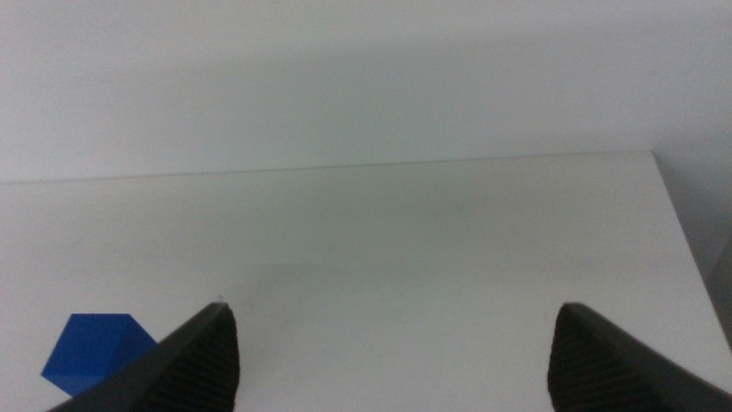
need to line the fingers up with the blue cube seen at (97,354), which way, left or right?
The answer is left.
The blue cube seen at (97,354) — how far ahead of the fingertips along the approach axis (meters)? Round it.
0.21 m or so.
